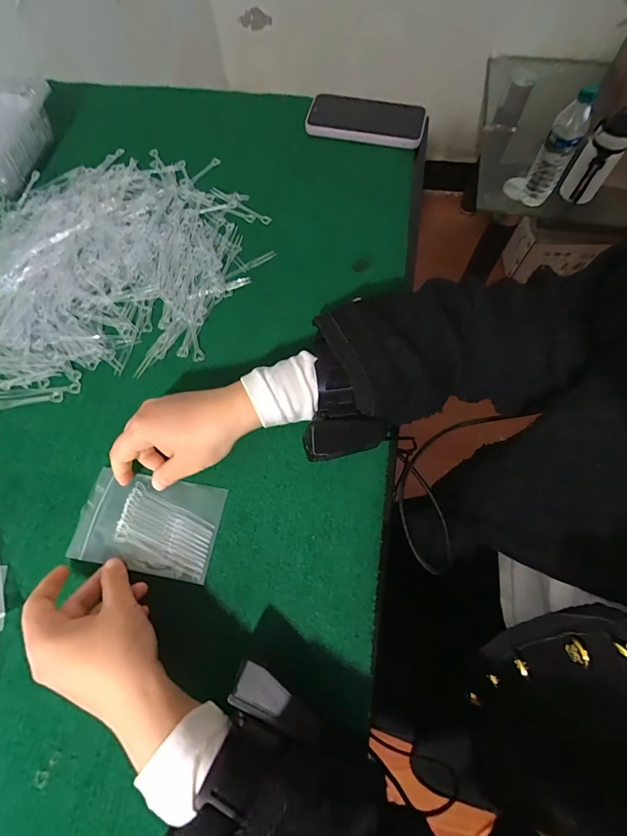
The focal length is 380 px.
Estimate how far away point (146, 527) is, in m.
0.333
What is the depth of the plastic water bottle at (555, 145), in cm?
82.9
